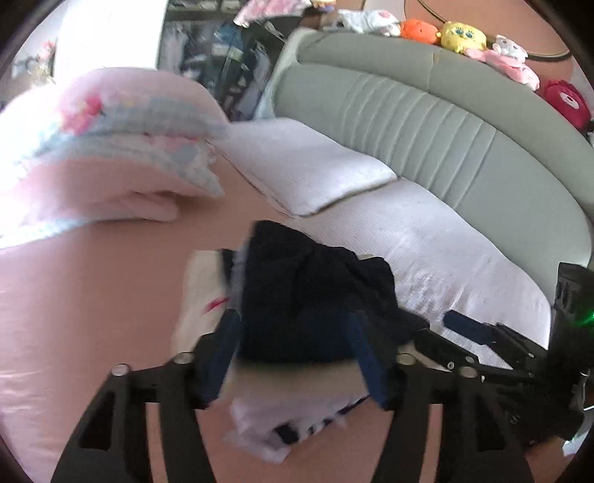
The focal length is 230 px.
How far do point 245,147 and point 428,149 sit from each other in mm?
585

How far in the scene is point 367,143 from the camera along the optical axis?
70.5 cm

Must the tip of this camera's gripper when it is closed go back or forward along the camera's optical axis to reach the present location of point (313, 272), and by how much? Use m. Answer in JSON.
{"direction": "forward", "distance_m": 0.065}

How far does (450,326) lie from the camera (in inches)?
6.98

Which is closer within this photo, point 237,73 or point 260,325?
point 260,325

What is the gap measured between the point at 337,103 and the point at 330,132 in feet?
0.417

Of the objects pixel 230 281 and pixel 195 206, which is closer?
pixel 230 281

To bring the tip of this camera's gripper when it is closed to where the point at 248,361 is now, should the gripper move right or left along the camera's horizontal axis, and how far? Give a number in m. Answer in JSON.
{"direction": "left", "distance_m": 0.031}

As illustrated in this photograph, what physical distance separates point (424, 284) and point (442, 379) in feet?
1.184

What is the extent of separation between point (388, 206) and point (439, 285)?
0.765 ft

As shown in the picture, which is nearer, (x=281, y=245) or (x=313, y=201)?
(x=281, y=245)

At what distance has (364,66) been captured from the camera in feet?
2.108

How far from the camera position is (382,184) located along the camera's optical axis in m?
0.622

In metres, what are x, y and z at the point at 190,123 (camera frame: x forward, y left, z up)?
(0.392, 0.218, 0.273)

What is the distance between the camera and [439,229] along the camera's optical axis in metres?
0.473

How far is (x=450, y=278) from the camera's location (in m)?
0.373

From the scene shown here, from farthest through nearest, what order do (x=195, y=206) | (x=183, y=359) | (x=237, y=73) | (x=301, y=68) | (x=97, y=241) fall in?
(x=237, y=73) → (x=301, y=68) → (x=195, y=206) → (x=97, y=241) → (x=183, y=359)

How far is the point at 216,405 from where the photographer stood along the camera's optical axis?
0.718ft

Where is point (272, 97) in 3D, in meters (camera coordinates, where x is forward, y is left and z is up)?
(1.004, 0.114, 0.818)

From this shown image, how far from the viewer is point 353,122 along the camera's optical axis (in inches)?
28.31

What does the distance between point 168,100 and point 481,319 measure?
73.2 centimetres

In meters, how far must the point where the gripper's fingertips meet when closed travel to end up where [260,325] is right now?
0.034

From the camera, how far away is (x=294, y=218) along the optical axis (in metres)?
0.506

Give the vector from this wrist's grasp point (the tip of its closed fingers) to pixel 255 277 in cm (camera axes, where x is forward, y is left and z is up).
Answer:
(4.4, 2.9, 1.6)

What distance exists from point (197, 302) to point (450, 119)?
0.765 metres

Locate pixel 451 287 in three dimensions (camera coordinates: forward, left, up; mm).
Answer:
(359, -300, -65)

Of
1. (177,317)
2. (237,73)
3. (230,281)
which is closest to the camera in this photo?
(230,281)
